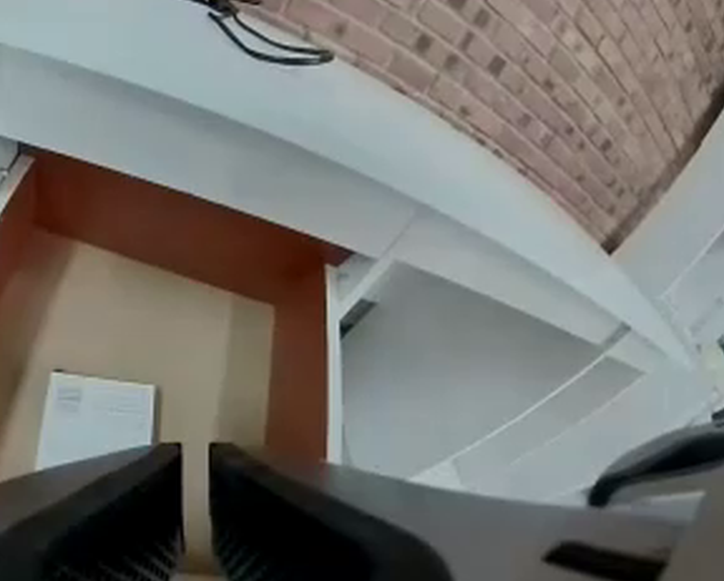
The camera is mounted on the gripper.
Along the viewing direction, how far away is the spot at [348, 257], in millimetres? approx. 364mm
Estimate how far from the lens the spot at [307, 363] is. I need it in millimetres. approx. 339mm
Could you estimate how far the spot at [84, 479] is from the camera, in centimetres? approx. 6.7cm
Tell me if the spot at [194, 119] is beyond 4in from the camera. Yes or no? yes
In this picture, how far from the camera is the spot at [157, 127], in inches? approx. 7.5in
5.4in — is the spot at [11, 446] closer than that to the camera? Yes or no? no
